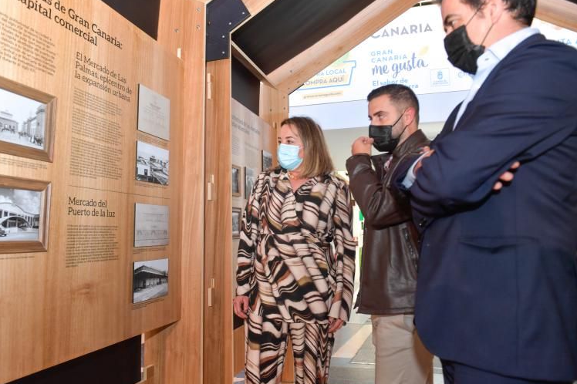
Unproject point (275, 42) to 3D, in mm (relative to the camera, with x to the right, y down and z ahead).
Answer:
(-108, -1194, 3669)

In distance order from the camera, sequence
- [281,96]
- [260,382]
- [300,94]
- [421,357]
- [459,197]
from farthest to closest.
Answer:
1. [300,94]
2. [281,96]
3. [260,382]
4. [421,357]
5. [459,197]

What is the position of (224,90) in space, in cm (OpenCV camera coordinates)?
(-40, -63, 286)

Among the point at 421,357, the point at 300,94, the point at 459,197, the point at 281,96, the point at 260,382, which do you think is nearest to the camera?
the point at 459,197

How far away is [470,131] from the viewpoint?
1.06m

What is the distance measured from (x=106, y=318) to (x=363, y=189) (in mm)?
1193

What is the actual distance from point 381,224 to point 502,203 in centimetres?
81

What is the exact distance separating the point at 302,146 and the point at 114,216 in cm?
115

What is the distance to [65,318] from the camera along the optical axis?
168 cm

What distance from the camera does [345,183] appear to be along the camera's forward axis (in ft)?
8.84

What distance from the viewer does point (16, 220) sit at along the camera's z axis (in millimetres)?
1460

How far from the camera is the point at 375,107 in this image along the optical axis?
228cm

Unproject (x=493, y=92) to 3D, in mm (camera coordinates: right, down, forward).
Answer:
(476, -230, 1075)

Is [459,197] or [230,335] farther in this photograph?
[230,335]

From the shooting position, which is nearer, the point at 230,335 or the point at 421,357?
the point at 421,357

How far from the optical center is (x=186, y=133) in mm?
2587

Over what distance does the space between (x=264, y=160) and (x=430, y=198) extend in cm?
276

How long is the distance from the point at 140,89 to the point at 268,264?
1073 mm

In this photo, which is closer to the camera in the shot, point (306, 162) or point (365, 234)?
point (365, 234)

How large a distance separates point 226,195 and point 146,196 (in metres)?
0.71

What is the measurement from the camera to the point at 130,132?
2.08 meters

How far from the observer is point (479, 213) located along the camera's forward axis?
1.09 metres

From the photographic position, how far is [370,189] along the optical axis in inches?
74.3
